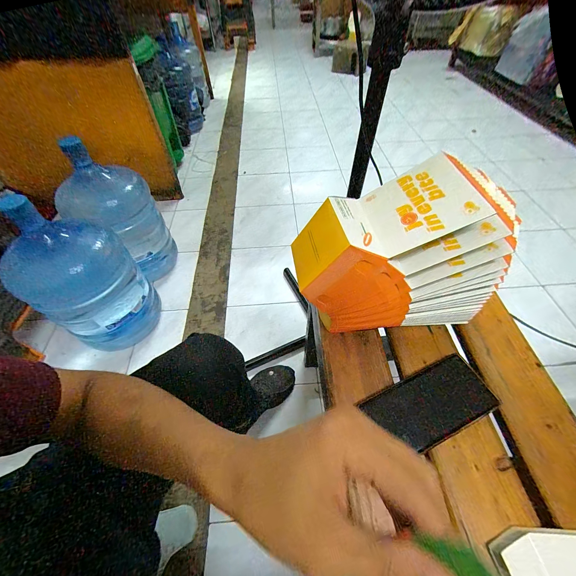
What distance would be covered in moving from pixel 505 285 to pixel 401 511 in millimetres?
1263

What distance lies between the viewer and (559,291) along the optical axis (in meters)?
1.04

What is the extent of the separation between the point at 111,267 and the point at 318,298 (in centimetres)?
66.5

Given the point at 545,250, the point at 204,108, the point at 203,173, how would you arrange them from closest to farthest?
1. the point at 545,250
2. the point at 203,173
3. the point at 204,108

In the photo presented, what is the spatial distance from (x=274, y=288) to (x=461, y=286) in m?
0.75

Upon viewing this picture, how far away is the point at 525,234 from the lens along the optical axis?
4.047ft

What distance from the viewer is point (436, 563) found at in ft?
0.35

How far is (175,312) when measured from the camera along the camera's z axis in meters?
0.96

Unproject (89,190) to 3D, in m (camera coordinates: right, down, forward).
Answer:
(-0.584, -0.286, 0.771)

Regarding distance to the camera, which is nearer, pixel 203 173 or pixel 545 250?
pixel 545 250

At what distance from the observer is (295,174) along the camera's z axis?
5.420 feet

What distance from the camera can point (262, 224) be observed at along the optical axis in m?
1.32

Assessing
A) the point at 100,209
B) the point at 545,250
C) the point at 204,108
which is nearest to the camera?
the point at 100,209

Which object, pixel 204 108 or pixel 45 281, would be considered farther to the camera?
pixel 204 108

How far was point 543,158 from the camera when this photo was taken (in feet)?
5.84

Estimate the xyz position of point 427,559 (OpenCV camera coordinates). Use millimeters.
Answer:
(58, 112, 108)

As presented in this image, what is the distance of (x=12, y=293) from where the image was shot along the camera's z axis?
2.067 feet

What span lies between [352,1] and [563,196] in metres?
1.85

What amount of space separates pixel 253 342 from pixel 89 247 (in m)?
0.53

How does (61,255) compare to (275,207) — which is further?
(275,207)

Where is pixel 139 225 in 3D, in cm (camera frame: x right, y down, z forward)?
(-50.5, -21.1, 88.9)

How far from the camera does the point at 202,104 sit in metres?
1.95

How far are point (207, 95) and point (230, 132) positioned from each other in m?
0.28
